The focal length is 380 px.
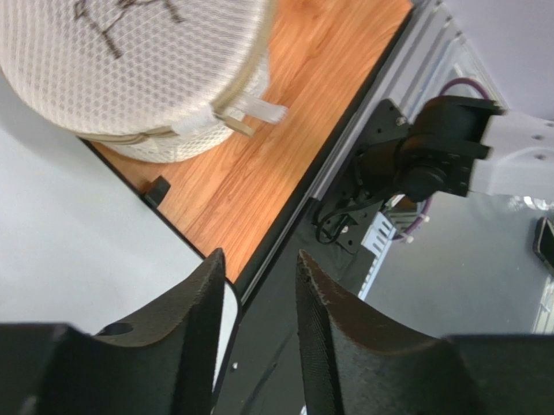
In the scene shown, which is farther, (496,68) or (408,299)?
(496,68)

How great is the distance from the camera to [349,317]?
8.3 centimetres

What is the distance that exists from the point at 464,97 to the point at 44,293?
37.1 cm

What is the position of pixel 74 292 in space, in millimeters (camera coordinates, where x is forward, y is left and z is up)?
(232, 129, -54)

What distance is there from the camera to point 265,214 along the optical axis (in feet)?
1.27

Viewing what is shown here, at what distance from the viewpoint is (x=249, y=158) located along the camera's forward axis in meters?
0.38

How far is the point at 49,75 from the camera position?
22.7cm

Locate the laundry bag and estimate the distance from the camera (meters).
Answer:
(131, 70), 0.225 meters

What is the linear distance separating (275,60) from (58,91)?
23.8 cm

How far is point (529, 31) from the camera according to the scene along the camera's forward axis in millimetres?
550

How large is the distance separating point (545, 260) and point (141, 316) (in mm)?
792

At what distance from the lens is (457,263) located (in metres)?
0.56

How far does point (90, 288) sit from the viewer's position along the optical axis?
237mm

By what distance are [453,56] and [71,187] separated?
569mm

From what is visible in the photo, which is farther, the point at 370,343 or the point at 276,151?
the point at 276,151

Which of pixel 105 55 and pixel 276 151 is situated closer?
pixel 105 55

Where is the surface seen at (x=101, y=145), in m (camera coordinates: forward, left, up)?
(0.303, 0.145, 0.051)

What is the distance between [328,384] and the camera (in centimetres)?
7.3
